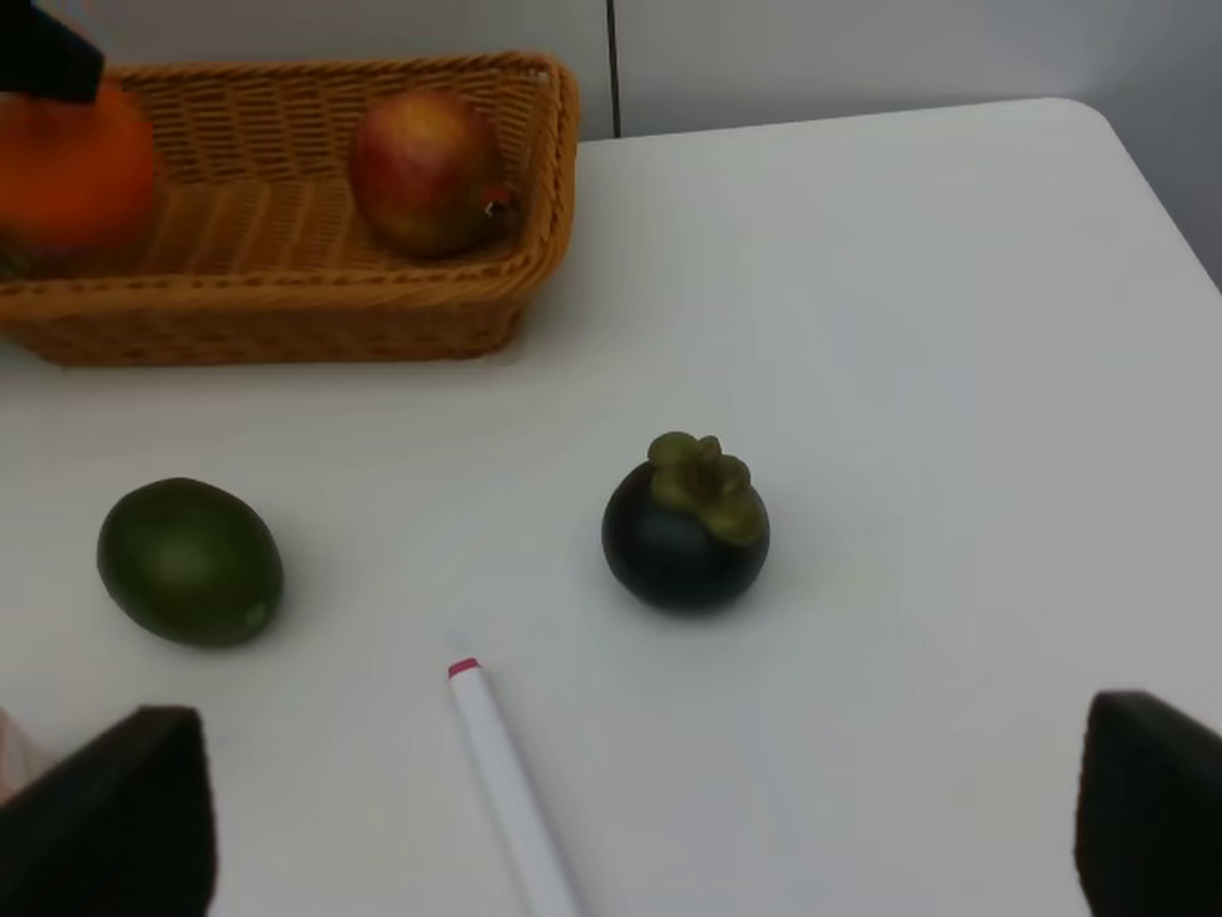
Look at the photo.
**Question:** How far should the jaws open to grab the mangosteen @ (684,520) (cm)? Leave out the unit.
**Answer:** 6

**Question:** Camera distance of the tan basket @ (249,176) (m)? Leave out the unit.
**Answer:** 0.64

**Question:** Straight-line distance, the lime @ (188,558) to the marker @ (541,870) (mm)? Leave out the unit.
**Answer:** 163

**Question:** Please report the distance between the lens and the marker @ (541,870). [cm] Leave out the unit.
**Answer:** 36

